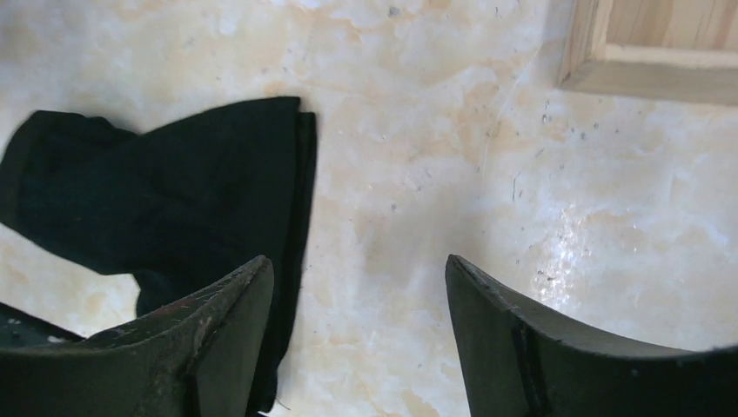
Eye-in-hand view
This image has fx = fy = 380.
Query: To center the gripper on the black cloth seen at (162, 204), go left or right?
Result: Going by the photo, left.
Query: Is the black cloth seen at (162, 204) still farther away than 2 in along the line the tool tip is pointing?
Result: yes
